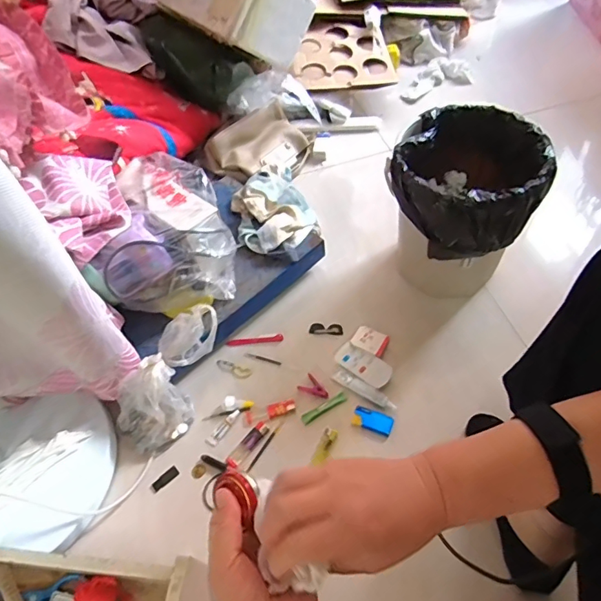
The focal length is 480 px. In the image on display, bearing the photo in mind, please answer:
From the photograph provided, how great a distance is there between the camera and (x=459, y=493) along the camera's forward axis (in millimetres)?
332

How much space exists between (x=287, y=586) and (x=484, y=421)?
51.2 centimetres

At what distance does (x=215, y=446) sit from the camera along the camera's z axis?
77.8 centimetres

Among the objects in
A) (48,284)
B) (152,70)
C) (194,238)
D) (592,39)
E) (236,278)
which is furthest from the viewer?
(592,39)

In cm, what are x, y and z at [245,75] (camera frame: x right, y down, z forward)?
(-12.9, -53.0, 111.7)

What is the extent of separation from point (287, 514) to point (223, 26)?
943 millimetres

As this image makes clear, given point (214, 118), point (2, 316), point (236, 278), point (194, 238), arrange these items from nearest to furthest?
point (2, 316)
point (194, 238)
point (236, 278)
point (214, 118)

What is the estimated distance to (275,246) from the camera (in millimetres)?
893

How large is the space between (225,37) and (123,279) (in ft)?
1.77

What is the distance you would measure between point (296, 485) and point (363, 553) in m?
0.06

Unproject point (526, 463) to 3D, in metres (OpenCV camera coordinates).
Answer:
(0.154, 0.111, 0.322)

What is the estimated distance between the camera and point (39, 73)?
0.78 meters

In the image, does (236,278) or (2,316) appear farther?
(236,278)

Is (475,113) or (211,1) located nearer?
(475,113)

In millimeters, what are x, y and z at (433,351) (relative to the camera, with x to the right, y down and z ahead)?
(231, 89, 823)

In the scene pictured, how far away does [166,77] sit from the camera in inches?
45.00

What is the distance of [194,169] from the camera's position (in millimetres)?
895

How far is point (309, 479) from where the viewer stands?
0.32 metres

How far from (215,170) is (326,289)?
402 millimetres

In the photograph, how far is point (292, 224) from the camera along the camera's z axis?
923 millimetres

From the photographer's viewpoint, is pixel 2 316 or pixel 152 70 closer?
pixel 2 316

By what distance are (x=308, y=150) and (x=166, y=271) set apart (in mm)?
575

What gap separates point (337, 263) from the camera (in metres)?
1.00
